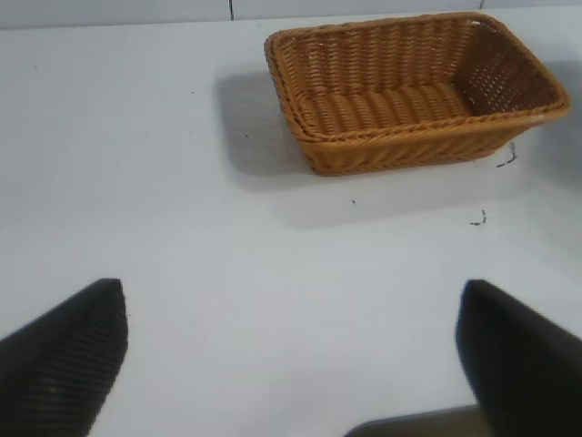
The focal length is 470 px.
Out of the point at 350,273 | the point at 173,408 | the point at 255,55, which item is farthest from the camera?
the point at 255,55

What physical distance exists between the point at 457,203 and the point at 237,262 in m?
0.215

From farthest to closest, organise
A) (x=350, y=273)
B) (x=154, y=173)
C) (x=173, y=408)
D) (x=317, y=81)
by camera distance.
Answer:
(x=317, y=81) → (x=154, y=173) → (x=350, y=273) → (x=173, y=408)

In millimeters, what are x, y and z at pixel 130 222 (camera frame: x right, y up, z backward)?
(-147, -14, -417)

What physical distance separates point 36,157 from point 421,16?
0.415m

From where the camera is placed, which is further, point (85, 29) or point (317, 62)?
point (85, 29)

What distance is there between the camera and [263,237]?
16.30 inches

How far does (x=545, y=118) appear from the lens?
0.408m

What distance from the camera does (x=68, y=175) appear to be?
447 millimetres

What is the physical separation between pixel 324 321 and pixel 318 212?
0.352ft

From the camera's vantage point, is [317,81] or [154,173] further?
[317,81]

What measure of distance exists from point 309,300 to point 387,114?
0.235m

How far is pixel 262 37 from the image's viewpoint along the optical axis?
2.010 feet

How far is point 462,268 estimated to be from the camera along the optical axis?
0.405m

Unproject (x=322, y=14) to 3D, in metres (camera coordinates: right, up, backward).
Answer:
(0.035, 0.262, -0.644)

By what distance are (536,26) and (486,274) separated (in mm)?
420

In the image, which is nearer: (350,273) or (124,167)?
(350,273)

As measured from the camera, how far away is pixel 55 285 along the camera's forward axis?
1.234 ft

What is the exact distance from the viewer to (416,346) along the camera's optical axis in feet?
1.181

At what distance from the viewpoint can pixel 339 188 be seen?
45.2 centimetres

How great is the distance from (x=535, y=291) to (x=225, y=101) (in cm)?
36.2

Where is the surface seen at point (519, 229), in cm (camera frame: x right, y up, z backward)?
(20.4, -2.1, -43.4)

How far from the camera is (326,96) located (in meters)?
0.524
